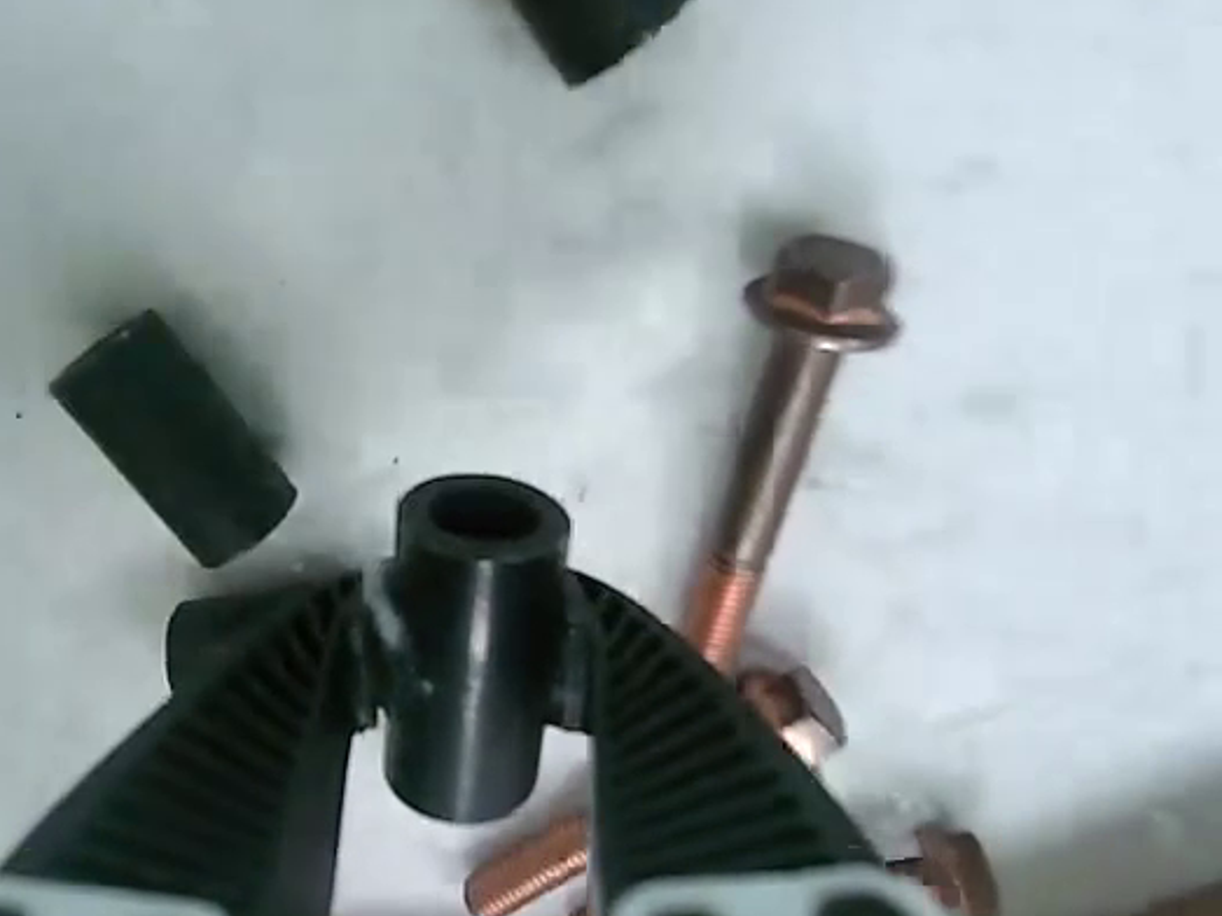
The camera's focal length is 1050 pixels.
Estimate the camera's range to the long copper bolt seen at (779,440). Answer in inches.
5.7 in.
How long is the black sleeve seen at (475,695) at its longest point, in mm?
42 mm.
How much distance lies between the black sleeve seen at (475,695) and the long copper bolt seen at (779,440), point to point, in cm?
5.7 cm.
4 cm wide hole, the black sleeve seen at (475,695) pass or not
Yes.
